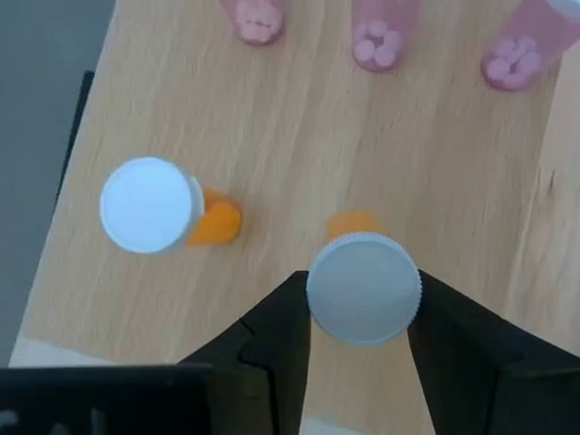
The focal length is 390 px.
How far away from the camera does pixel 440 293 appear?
86 mm

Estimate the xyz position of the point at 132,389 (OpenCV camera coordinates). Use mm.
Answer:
(-14, 16, 37)

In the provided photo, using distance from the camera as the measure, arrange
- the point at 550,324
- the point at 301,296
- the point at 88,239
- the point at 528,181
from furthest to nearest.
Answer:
the point at 550,324 → the point at 88,239 → the point at 528,181 → the point at 301,296

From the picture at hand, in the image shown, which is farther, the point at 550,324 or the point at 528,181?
the point at 550,324

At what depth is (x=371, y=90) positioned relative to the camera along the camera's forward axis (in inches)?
6.48

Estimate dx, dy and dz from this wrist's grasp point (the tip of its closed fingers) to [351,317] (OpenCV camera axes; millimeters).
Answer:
(-4, 4, -14)

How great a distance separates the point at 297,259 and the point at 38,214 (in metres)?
1.318

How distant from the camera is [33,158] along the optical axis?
4.119 feet

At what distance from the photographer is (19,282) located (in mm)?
1227

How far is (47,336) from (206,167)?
0.326 ft

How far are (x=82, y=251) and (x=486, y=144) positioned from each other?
17.7cm

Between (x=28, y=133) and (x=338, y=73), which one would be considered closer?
(x=338, y=73)

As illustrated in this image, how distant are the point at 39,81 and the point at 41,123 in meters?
0.137

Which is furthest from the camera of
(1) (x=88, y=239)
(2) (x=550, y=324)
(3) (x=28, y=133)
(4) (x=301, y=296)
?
(3) (x=28, y=133)

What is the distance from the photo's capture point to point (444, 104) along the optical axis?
0.525ft

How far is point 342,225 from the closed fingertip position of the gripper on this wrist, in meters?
0.052

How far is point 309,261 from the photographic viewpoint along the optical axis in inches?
6.38

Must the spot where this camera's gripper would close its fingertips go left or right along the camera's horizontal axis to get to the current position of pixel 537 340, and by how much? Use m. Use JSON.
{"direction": "right", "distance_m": 0.023}

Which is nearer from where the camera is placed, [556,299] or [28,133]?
[556,299]

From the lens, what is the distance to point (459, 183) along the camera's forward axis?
0.157 meters

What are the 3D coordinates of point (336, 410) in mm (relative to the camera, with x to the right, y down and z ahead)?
(19, 78, 155)

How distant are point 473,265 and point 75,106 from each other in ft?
4.496

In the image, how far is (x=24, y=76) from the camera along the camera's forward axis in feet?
4.216

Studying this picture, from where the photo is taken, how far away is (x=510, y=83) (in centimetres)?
15.2

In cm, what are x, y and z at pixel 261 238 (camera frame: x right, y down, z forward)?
(-1.2, 0.9, 16.6)

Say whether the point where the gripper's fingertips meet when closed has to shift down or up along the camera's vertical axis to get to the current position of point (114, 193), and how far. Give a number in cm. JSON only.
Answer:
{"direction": "up", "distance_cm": 2.6}

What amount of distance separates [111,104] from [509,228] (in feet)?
0.586
